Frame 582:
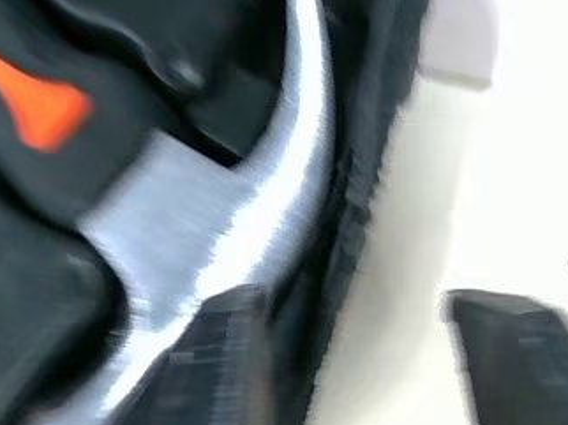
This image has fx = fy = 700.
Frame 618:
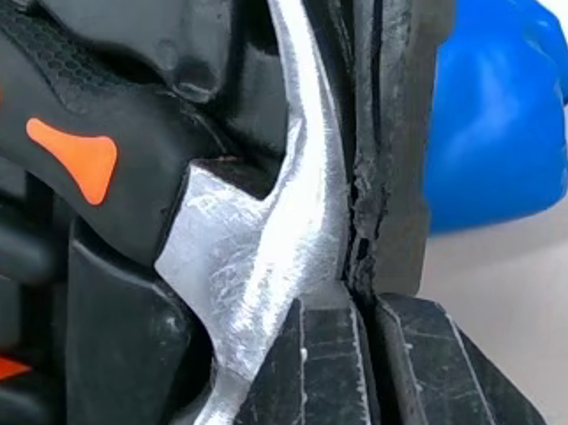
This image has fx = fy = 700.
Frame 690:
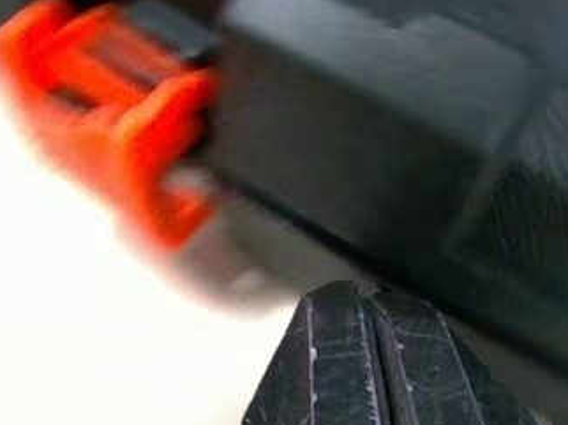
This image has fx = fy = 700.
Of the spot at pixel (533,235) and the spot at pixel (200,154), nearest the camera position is the spot at pixel (533,235).
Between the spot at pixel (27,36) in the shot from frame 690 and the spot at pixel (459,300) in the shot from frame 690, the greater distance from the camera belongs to the spot at pixel (27,36) in the shot from frame 690.
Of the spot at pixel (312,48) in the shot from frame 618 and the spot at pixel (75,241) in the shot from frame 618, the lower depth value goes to the spot at pixel (312,48) in the shot from frame 618.
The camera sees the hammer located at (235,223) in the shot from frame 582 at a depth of 124 mm.
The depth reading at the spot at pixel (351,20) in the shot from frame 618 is 113 mm.
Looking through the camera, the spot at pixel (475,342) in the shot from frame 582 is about 100 mm away.
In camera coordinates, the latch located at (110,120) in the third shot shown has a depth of 101 mm.
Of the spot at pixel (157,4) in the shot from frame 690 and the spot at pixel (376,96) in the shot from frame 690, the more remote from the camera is the spot at pixel (157,4) in the shot from frame 690.
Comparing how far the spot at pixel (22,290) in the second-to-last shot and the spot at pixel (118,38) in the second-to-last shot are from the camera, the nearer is the spot at pixel (118,38) in the second-to-last shot.
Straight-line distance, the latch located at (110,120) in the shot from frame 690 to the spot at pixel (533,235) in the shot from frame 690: 59 mm.
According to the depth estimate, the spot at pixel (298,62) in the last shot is 82 mm from the camera.
